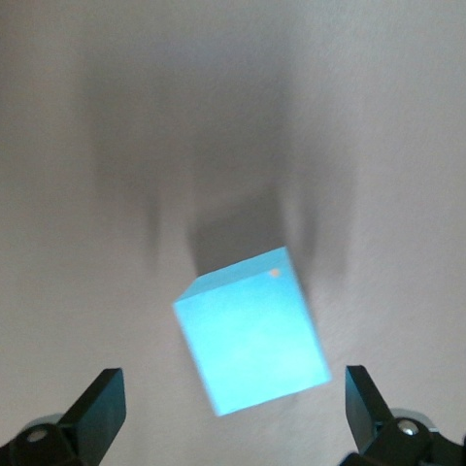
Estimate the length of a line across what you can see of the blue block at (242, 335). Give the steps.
Real size: about 5.8 cm
Edge pixels: (193, 353), (308, 313)
Size in the image = sqrt((308 - 193)^2 + (353 - 313)^2) = 122 px
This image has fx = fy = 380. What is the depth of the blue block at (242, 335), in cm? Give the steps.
Depth = focal length * real size / size in the image = 380 * 5.8 / 122 = 18.1 cm
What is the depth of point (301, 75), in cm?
21.8
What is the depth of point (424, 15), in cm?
21.3
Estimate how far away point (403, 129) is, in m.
0.221
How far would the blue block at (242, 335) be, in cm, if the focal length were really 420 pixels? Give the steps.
Depth = focal length * real size / size in the image = 420 * 5.8 / 122 = 20.0 cm
